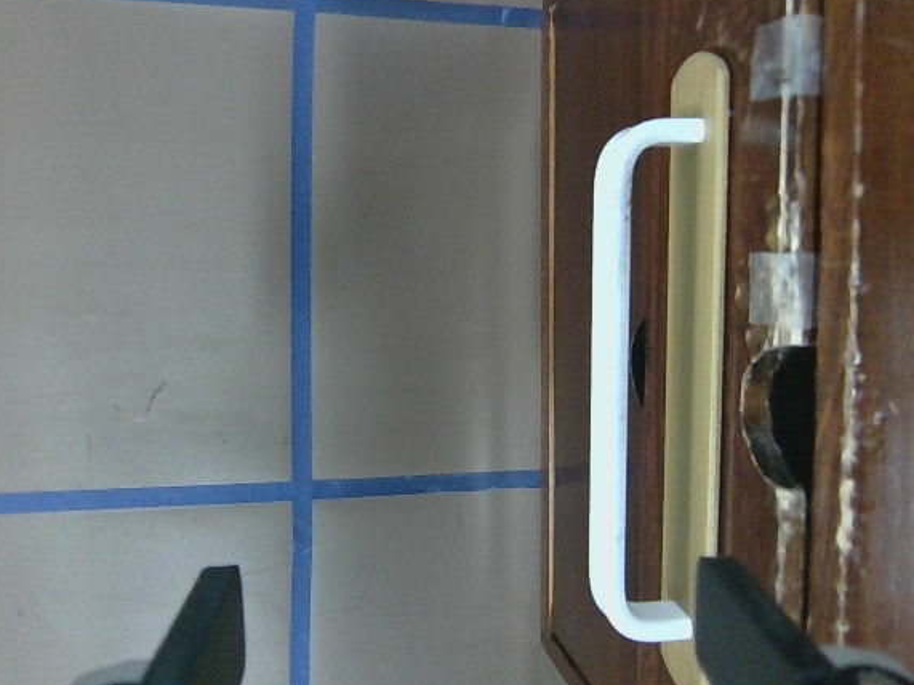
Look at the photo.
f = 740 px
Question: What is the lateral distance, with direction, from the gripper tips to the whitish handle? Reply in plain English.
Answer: For the whitish handle: 6.5 cm to the right.

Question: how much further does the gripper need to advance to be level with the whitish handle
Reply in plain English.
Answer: The whitish handle is 7.7 cm ahead.

